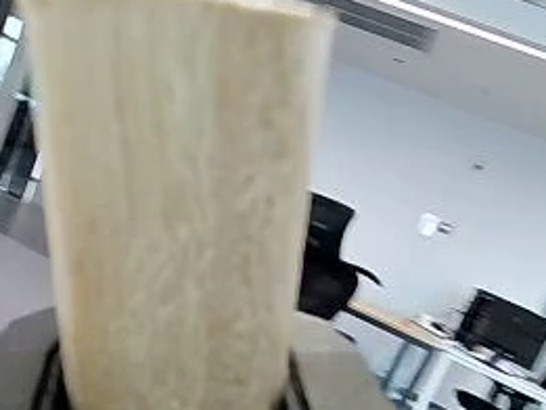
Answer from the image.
Question: Is pixel (243,295) less than 3.5 cm from the camera?
Answer: Nope.

Question: If I'm looking through this camera, how far away is pixel (264,392), in cm? No need to be exact.
Answer: The depth is 7 cm.

Question: how far between pixel (132,49) and pixel (86,145)
Answer in cm. No need to be exact.
Answer: Around 1 cm.

Question: From where this photo was taken, how far away is pixel (86,145), in cm? No need to be exact.
Answer: Depth: 6 cm.

Question: distance camera pixel (199,243)
Answer in cm. No need to be exact.
Answer: I'd say 6 cm.

Question: Checking: how far is pixel (55,130) from my camera right now, in cm? No need to be exact.
Answer: Roughly 6 cm.

Question: Give an estimate of the distance between pixel (264,392) and pixel (243,295). Answer in cm. No need to be exact.
Answer: Around 1 cm, point to point.

